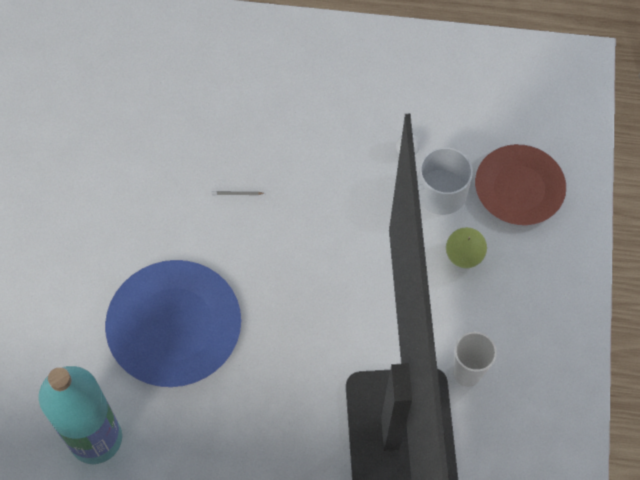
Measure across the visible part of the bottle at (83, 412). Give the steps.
True size ≈ 8.4 cm
Edge pixels: (57, 431), (105, 397)
Size in pixels = √((105 − 57)² + (431 − 397)²) = 59 px
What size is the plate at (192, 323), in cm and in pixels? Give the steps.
True size ≈ 22.7 cm
Edge pixels: (105, 323), (240, 323)
Size in pixels = 240 − 105 = 135 px
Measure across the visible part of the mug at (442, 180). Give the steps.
True size ≈ 11.7 cm
Edge pixels: (435, 213), (451, 148)
Size in pixels = √((451 − 435)² + (213 − 148)²) = 67 px
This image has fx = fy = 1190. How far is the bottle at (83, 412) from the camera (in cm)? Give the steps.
Distance from the camera = focal length × true size ÷ size in pixels = 1190 × 8.4 ÷ 59 = 169.4 cm
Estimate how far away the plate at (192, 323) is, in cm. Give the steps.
Distance from the camera = focal length × true size ÷ size in pixels = 1190 × 22.7 ÷ 135 = 200.1 cm
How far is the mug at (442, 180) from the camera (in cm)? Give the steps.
Distance from the camera = focal length × true size ÷ size in pixels = 1190 × 11.7 ÷ 67 = 207.8 cm
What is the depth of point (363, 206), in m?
2.121
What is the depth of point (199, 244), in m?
2.088
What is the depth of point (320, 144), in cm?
217.3
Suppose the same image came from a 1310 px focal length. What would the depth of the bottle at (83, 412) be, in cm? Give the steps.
Distance from the camera = focal length × true size ÷ size in pixels = 1310 × 8.4 ÷ 59 = 186.5 cm
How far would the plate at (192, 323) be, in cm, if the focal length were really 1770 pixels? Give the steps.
Distance from the camera = focal length × true size ÷ size in pixels = 1770 × 22.7 ÷ 135 = 297.6 cm
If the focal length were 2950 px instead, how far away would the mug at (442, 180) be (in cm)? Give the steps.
Distance from the camera = focal length × true size ÷ size in pixels = 2950 × 11.7 ÷ 67 = 515.1 cm
